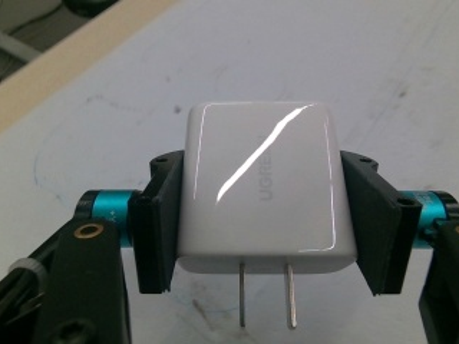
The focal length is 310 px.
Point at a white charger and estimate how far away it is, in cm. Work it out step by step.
Pixel: (264, 214)
Edge pixels: (181, 215), (349, 215)
Size in the image = 349 - 181 = 168 px
Real size: about 4.9 cm
Depth = focal length * real size / size in the image = 310 * 4.9 / 168 = 9.0 cm
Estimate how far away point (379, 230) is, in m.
0.078
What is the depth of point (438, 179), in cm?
17.1
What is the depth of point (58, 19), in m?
1.473
